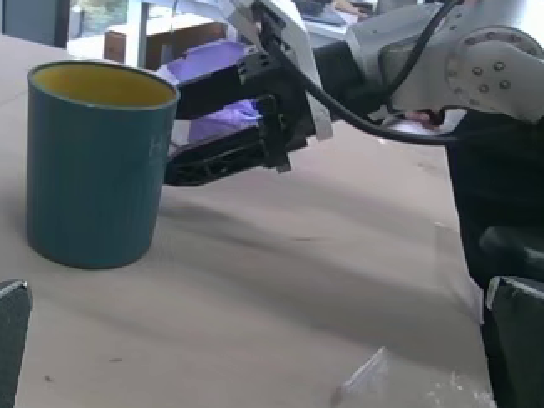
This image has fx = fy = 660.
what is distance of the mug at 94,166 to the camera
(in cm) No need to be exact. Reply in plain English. The mug at 94,166 sits about 31 centimeters away.
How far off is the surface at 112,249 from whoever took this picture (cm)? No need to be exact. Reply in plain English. That's 34 centimeters.
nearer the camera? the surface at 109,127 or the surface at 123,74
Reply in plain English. The surface at 109,127, it seems.
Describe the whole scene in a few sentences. A teal cup-like container with a yellow interior stands on a pale tabletop, with the black gripper of a white and grey robot arm right beside it. A black cable runs along the arm, and some clear plastic lies on the table near the bottom of the view. Something purple and other clutter can be seen in the background, and dark gripper fingers show at the left and right edges.
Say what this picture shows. The picture shows a robot arm with a black gripper next to a teal, cup-like container on a pale table.
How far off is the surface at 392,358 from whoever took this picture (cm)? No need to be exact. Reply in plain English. I'd estimate 33 centimeters.
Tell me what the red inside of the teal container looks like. The inside of the teal container is yellow, not red.
